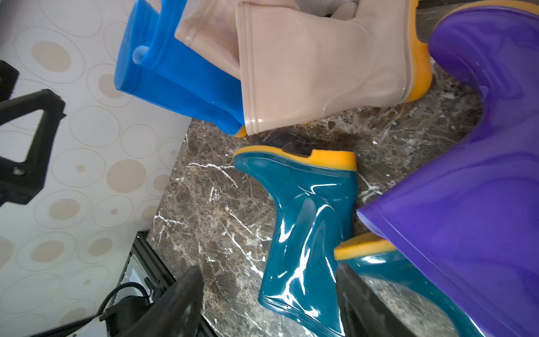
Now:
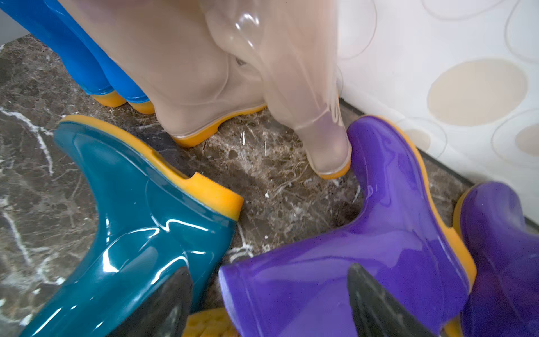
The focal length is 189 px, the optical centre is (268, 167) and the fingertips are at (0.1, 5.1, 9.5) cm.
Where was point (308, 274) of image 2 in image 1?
[439, 190]
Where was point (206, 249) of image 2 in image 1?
[341, 196]
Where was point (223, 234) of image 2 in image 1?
[349, 182]
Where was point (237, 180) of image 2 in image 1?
[343, 142]
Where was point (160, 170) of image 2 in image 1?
[291, 158]
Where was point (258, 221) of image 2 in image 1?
[375, 165]
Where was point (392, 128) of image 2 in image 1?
[487, 8]
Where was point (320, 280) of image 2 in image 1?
[454, 192]
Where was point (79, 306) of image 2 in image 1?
[285, 246]
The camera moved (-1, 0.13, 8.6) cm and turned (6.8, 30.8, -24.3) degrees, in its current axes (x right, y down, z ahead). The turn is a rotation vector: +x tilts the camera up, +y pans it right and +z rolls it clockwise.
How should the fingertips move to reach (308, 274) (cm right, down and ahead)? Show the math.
Match in image 1: (439, 190)
Lens distortion: small, but non-square pixels can throw off triangulation
Depth by eye: about 16.3 cm
Right of the camera: about 3.5 cm
Down from the camera: about 8.6 cm
From the fingertips = (right, down, depth) - fingertips = (3.5, 8.6, 16.3) - (0.1, 5.1, 9.5) = (3.4, 3.5, 6.8) cm
Would the fingertips close on that exact spot? no
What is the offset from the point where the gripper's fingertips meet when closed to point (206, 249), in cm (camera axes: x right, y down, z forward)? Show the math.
Match in image 1: (341, 196)
Lens distortion: small, but non-square pixels can throw off triangulation
Depth by eye: about 21.6 cm
Right of the camera: about -7.1 cm
Down from the camera: about 8.8 cm
From the fingertips = (right, down, depth) - fingertips = (-7.1, 8.8, 21.6) - (0.1, 5.1, 9.5) = (-7.2, 3.7, 12.1) cm
Would the fingertips close on that exact spot? no
